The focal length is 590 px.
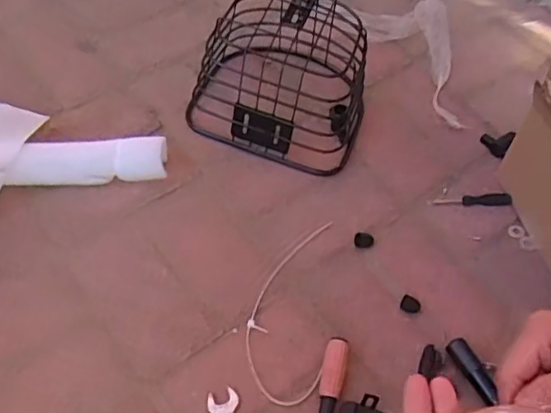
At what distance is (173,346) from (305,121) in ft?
1.059

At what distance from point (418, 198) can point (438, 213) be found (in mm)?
32

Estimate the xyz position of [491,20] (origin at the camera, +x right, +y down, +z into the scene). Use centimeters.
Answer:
(35.6, -30.7, 96.4)

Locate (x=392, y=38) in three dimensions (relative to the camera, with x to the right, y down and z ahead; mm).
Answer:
(186, -267, 931)

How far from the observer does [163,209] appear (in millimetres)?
757

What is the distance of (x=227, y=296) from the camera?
0.699 meters

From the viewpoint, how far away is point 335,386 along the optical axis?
2.075 feet

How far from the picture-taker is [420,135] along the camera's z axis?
836 millimetres

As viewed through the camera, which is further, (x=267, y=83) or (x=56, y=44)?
(x=56, y=44)

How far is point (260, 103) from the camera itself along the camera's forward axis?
756 millimetres

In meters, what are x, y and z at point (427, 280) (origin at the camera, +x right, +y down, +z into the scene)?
(0.187, 0.091, 0.721)

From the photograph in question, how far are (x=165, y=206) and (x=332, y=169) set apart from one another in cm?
22.9

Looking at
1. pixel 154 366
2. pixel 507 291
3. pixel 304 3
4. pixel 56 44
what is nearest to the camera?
pixel 154 366

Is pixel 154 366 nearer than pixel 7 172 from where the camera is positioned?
Yes

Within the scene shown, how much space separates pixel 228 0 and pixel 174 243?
17.68 inches

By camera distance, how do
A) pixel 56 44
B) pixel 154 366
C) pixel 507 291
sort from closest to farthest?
pixel 154 366 < pixel 507 291 < pixel 56 44

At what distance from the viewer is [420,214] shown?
2.547ft

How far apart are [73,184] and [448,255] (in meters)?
0.488

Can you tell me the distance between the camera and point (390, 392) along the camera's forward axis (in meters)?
0.649

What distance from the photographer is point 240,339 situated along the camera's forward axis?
671mm

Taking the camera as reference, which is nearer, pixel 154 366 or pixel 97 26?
pixel 154 366

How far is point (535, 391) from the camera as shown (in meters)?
0.375

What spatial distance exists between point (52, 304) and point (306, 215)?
0.325 metres
